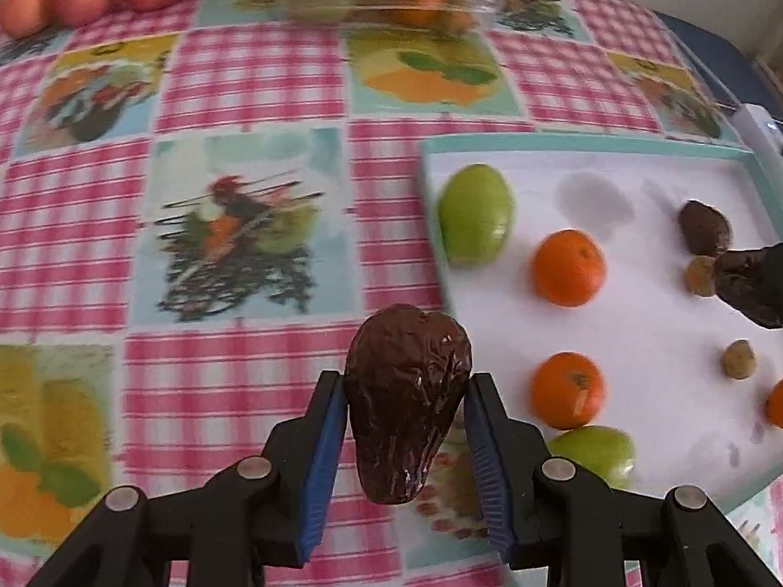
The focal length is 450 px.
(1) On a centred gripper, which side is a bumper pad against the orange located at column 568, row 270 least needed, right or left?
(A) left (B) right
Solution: A
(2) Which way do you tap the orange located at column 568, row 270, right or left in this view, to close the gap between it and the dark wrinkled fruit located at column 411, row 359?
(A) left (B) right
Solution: A
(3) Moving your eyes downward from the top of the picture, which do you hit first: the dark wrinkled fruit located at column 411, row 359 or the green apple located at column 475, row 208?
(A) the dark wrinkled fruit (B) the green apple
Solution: B
